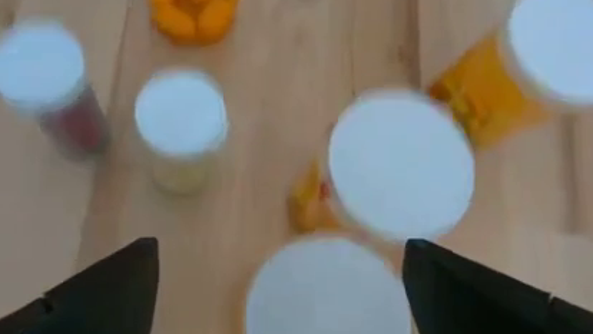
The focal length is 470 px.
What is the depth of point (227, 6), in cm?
18.9
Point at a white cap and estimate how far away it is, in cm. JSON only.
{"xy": [566, 46], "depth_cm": 15.5}
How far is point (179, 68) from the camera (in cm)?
20.4
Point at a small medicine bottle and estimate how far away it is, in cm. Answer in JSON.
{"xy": [37, 53], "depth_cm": 13.6}
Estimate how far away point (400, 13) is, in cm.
22.7
